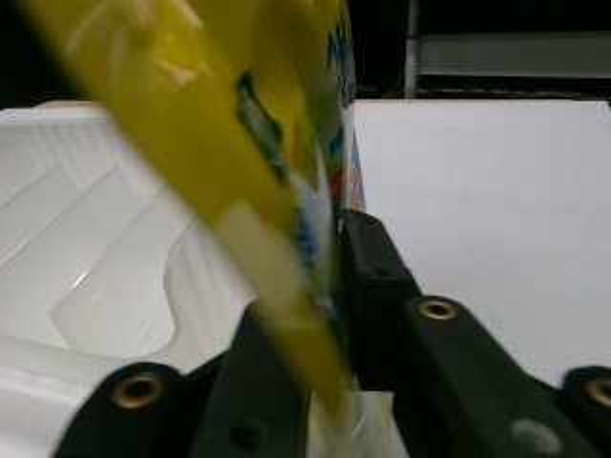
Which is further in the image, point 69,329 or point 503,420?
point 69,329

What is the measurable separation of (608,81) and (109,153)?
6.097 ft

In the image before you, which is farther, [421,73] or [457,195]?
[421,73]

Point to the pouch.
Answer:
(275, 144)

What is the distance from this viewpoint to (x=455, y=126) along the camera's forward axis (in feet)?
1.290

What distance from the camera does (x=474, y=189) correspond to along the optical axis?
0.313m

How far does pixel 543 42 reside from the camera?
1.423 m

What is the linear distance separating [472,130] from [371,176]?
0.116m

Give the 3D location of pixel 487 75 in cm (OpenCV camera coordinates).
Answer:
(67.5, -57.1, 154.6)

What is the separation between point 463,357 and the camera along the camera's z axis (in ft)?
0.194

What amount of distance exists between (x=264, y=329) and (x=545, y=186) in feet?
0.997

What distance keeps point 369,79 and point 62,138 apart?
1805 millimetres

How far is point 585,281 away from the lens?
0.236 m

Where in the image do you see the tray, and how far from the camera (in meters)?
[37, 249], 0.297 meters

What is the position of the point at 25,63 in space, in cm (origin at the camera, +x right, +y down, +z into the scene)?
(-87.7, -51.8, 127.1)

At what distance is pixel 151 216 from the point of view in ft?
1.054

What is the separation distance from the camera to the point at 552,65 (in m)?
1.453

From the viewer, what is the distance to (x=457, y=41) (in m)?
1.508

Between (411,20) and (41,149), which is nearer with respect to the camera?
(41,149)
